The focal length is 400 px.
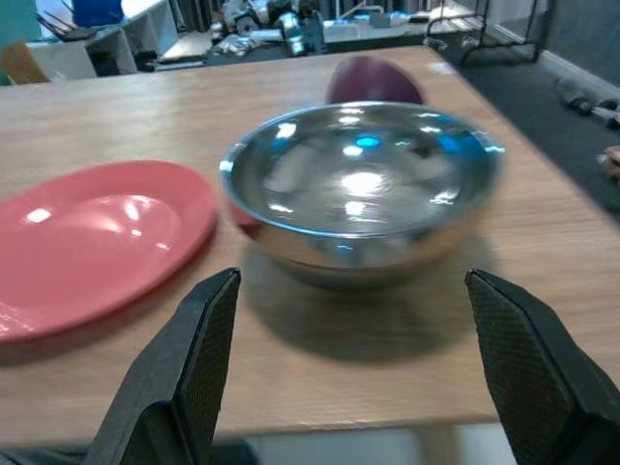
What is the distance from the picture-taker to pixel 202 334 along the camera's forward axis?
0.252 feet

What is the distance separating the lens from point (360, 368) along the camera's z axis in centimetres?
18.5

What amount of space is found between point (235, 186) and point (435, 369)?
0.472ft

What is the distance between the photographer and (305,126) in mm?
277

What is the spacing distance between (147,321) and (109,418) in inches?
6.74

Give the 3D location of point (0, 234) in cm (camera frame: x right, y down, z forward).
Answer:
(-23.1, 0.1, 29.9)

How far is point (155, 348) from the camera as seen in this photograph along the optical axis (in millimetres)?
76

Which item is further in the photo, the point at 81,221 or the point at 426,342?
the point at 81,221

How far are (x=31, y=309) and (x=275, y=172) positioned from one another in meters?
0.167

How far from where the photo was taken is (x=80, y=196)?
333 millimetres

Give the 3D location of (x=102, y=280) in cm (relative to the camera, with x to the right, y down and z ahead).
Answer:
(-12.9, 3.0, 24.9)

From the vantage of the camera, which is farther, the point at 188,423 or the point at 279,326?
the point at 279,326

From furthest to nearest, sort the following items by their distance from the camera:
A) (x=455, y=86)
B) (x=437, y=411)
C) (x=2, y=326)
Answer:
(x=455, y=86) → (x=2, y=326) → (x=437, y=411)

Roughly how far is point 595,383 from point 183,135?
45.2 centimetres

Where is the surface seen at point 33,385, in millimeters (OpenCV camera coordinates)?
(-136, 75, 197)

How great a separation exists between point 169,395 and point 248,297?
16.3 centimetres

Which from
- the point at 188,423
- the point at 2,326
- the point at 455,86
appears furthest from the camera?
the point at 455,86

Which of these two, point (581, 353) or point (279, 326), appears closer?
point (581, 353)

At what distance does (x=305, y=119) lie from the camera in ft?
0.909

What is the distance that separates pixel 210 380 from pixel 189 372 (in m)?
0.011

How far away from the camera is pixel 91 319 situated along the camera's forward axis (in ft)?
0.727

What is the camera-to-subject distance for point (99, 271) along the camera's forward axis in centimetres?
25.8

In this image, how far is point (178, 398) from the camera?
66 mm
